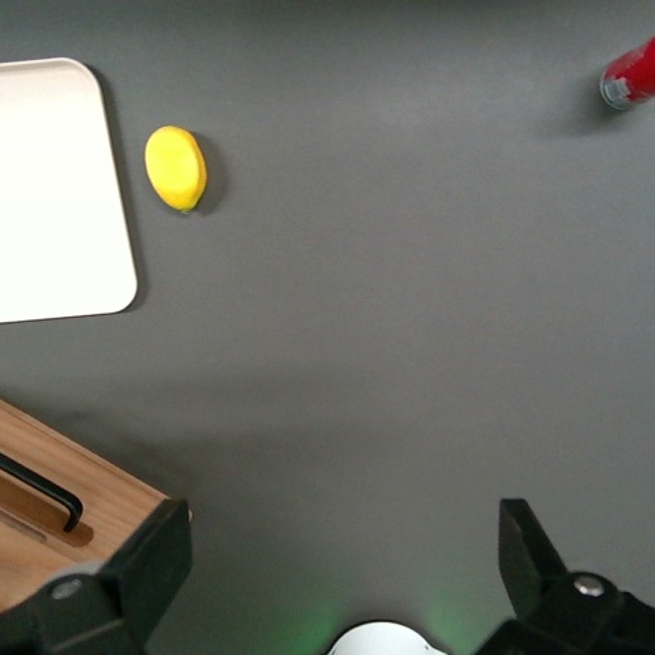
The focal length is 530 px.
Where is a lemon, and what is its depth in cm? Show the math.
Location: (172, 156)
Edges: (151, 179), (202, 157)
Size in the image = √((202 − 151)² + (179 − 157)²) = 56 px
Actual size ≈ 5.7 cm
Distance from the camera = focal length × actual size / size in the image = 530 × 5.7 / 56 = 53.9 cm
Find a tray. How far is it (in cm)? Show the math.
Location: (27, 221)
Edges: (11, 64), (34, 318)
Size in the image = √((34 − 11)² + (318 − 64)²) = 255 px
Actual size ≈ 27.2 cm
Distance from the camera = focal length × actual size / size in the image = 530 × 27.2 / 255 = 56.5 cm
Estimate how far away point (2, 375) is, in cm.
62.4
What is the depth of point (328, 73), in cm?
55.0
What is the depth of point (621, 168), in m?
0.574
